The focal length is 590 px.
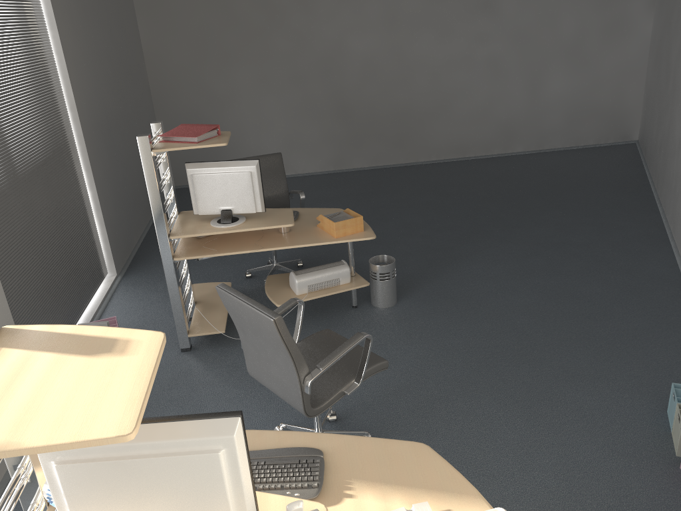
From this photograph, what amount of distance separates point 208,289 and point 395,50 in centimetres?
475

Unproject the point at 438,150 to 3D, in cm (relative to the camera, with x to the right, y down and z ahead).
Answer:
(144, -154, 863)

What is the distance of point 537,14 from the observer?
26.4 ft

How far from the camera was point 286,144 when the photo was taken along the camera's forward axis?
835 cm

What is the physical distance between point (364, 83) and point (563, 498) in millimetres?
6447

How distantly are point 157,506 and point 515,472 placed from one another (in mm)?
2044

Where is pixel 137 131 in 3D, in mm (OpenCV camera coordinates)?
(-2385, -1461, 6946)

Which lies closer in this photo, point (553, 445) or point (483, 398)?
point (553, 445)

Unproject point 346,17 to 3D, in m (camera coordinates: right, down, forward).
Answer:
(0.07, -3.14, 7.80)

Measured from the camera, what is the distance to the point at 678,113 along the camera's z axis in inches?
225

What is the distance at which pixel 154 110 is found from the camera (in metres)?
7.98

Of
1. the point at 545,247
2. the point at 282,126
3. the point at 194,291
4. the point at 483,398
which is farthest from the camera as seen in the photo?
the point at 282,126

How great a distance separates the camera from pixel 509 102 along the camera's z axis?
334 inches

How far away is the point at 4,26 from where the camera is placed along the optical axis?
12.9 feet

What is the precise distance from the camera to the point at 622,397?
3.44 meters

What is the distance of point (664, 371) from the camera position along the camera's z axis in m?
3.64

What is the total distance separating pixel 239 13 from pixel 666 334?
624 centimetres

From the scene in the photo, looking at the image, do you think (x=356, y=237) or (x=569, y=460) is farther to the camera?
(x=356, y=237)

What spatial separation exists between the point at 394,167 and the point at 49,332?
7337mm

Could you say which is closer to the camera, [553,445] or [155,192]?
[553,445]

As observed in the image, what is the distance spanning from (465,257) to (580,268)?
99cm

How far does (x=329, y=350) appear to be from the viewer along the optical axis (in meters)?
3.13

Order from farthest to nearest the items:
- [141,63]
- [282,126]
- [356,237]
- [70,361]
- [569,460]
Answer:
[282,126], [141,63], [356,237], [569,460], [70,361]
